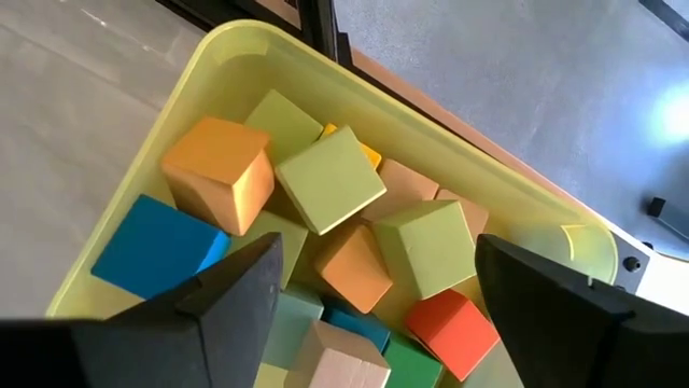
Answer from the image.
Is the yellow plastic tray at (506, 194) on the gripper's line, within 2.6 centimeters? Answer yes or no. no
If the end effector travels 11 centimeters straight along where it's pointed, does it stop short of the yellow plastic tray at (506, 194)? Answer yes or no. no
